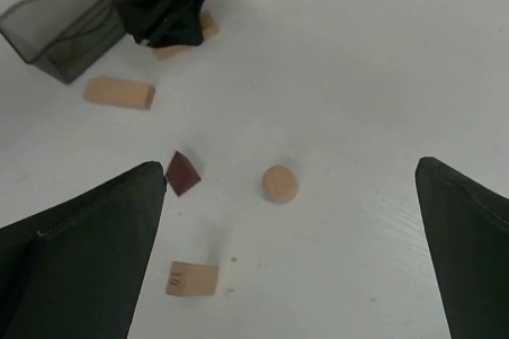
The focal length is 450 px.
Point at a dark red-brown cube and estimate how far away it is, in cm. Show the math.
Position in the image: (181, 171)
Opposite edges: (171, 160), (191, 188)
Span in pixels = √((191 - 171)² + (188 - 160)²) = 34 px
True span ≈ 3.4 cm
Distance = focal length × true span / span in pixels = 450 × 3.4 / 34 = 45.0 cm
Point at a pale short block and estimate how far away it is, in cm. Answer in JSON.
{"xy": [193, 279], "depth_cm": 35.1}
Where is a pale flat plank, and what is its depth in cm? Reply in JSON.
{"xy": [119, 94], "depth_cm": 47.5}
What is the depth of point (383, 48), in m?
0.464
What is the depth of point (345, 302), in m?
0.382
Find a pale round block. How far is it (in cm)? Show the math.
Position in the image: (279, 184)
Opposite edges: (261, 184), (298, 184)
Span in pixels = 298 - 261 = 37 px
True span ≈ 3.3 cm
Distance = focal length × true span / span in pixels = 450 × 3.3 / 37 = 40.1 cm
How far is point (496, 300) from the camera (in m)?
0.088
